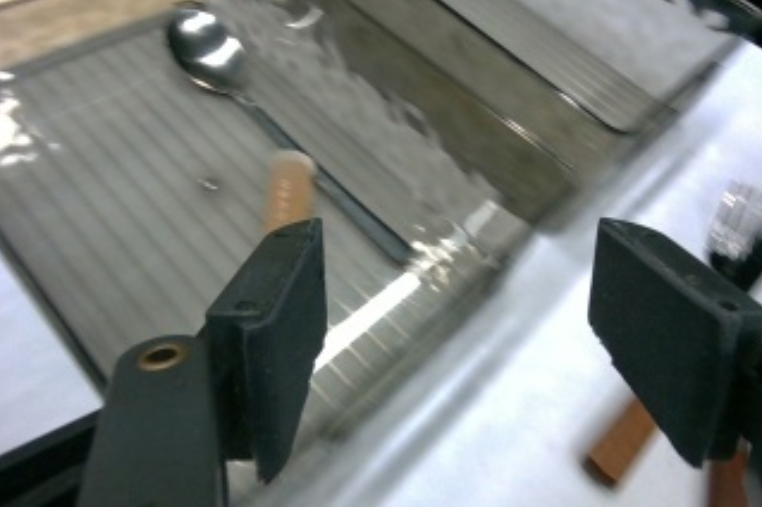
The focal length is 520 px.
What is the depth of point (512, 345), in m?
0.23
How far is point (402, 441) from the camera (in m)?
0.20
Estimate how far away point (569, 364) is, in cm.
22.6
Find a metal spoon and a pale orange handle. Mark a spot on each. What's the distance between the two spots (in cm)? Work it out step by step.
Metal spoon: pixel (209, 51), depth ~ 27.0 cm
Pale orange handle: pixel (292, 166), depth ~ 23.6 cm
Offset in the image plane ~ 8.3 cm
Depth offset = 27.0 - 23.6 = 3.4 cm
Straight-line distance = sqrt(offset in the image plane**2 + depth offset**2) = sqrt(8.3**2 + 3.4**2) = 9.0 cm
